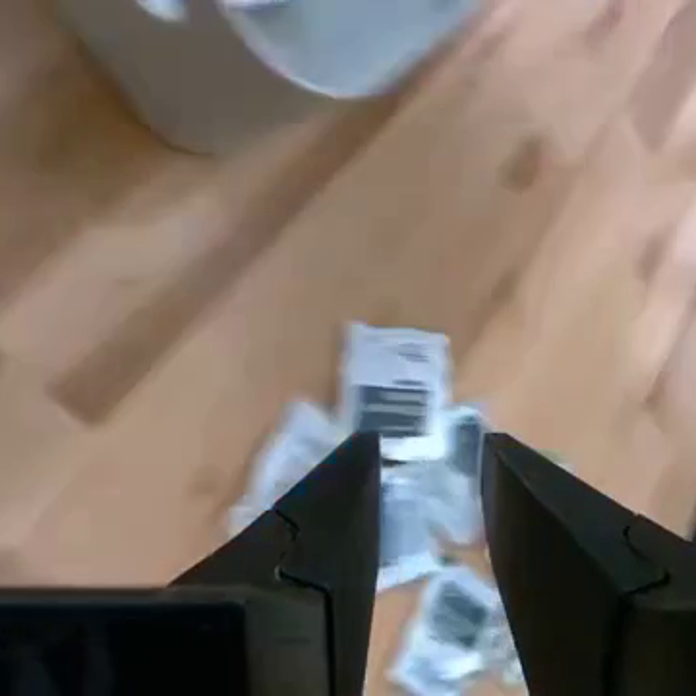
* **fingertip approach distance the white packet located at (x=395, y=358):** 14 cm.
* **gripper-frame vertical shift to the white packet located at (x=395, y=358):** Down by 3 cm.
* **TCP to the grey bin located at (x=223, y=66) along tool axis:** 7 cm.
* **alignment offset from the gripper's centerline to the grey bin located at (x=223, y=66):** Left by 5 cm / up by 7 cm.
